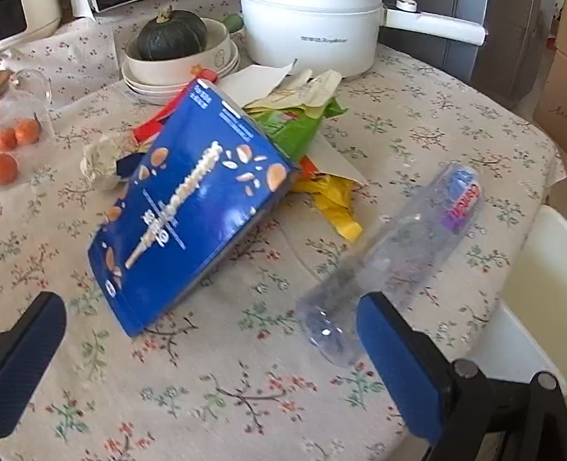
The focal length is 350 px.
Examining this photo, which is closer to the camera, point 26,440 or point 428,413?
point 428,413

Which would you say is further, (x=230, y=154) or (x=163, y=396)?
(x=163, y=396)

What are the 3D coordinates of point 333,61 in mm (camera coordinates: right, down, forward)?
(79, -232, 447)

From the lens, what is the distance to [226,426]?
211 millimetres

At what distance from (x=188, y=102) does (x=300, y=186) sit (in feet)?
0.495

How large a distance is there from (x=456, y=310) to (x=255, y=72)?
298mm

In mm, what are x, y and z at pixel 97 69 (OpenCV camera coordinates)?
(-310, -276, 487)

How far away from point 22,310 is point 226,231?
21.3cm

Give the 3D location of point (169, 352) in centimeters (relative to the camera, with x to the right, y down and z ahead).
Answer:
(-8.2, 9.4, 24.2)

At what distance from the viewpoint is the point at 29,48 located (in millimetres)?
397

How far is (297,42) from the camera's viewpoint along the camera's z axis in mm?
424

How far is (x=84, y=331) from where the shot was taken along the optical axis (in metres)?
0.242

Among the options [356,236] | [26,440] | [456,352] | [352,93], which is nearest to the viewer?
[26,440]

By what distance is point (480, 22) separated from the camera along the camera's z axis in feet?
1.665

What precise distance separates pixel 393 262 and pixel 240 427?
0.162 metres

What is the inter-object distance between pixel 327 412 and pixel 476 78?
28.07 inches

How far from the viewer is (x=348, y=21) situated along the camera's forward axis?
1.319ft

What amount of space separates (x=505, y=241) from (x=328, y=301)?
0.230 m

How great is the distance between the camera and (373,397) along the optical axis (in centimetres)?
22.8

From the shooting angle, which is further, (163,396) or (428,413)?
(163,396)

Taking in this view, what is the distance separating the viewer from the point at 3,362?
0.060 meters

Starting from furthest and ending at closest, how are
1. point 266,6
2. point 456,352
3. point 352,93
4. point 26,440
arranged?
1. point 352,93
2. point 266,6
3. point 456,352
4. point 26,440

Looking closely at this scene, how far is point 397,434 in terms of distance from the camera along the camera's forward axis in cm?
21.2
